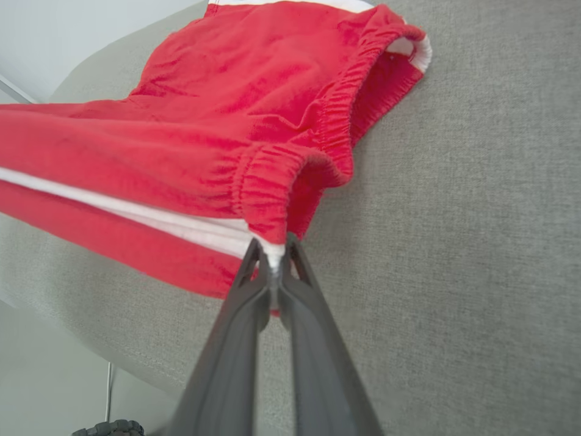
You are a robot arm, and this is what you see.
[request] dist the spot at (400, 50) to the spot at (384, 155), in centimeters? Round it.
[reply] 6 cm.
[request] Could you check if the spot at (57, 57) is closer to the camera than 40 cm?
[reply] No.
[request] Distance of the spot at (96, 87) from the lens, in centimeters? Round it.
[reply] 37 cm.
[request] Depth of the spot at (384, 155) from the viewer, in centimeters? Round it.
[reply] 16 cm.
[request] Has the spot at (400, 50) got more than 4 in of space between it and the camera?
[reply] Yes.
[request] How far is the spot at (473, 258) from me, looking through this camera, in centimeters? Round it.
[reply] 13 cm.
